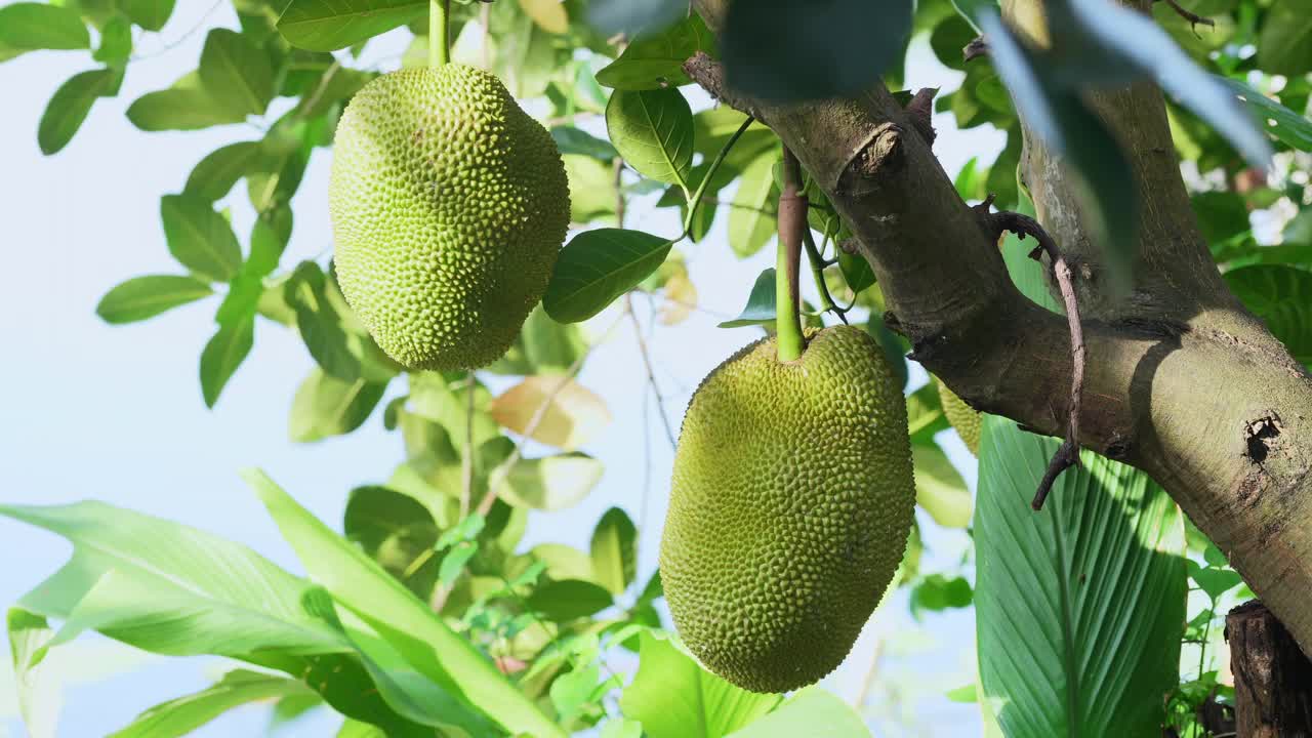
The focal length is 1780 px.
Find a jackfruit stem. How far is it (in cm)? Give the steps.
Pixel: (790, 259)
Endpoints: (785, 359), (790, 151)
Apparent size = sqrt((790 - 785)^2 + (359 - 151)^2) = 208 px
Real size ≈ 19.3 cm
Distance from the camera = focal length * real size / apparent size = 1780 * 19.3 / 208 = 165.2 cm
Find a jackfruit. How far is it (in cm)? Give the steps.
Pixel: (786, 507)
Endpoints: (744, 688), (830, 328)
Apparent size = sqrt((830 - 744)^2 + (688 - 328)^2) = 370 px
Real size ≈ 34.2 cm
Distance from the camera = focal length * real size / apparent size = 1780 * 34.2 / 370 = 164.5 cm
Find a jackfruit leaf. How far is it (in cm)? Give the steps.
Pixel: (600, 271)
Endpoints: (542, 306), (659, 237)
Apparent size = sqrt((659 - 542)^2 + (306 - 237)^2) = 136 px
Real size ≈ 13.2 cm
Distance from the camera = focal length * real size / apparent size = 1780 * 13.2 / 136 = 172.8 cm
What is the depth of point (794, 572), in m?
1.621
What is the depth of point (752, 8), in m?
0.803
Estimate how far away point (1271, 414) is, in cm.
144.5
